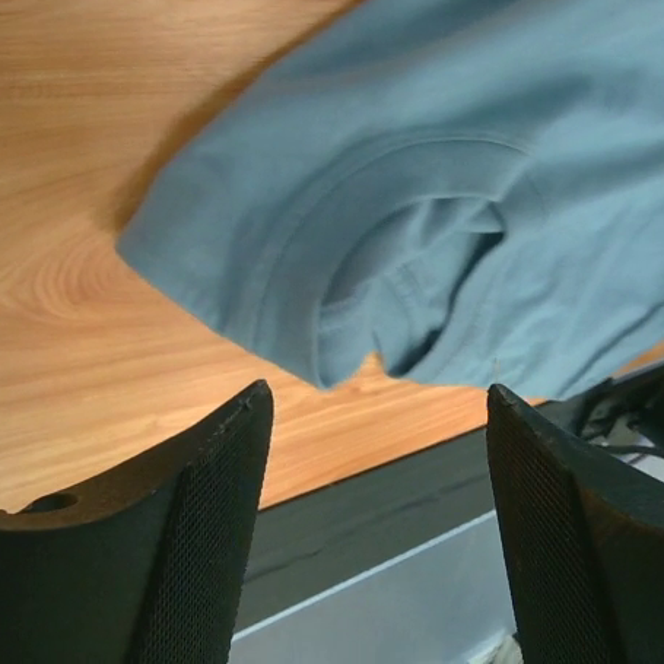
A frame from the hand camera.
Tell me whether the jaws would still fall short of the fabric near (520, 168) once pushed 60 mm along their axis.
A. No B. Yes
B.
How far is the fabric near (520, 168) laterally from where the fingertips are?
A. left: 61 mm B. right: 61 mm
B.
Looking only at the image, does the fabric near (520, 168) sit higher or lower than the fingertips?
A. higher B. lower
A.
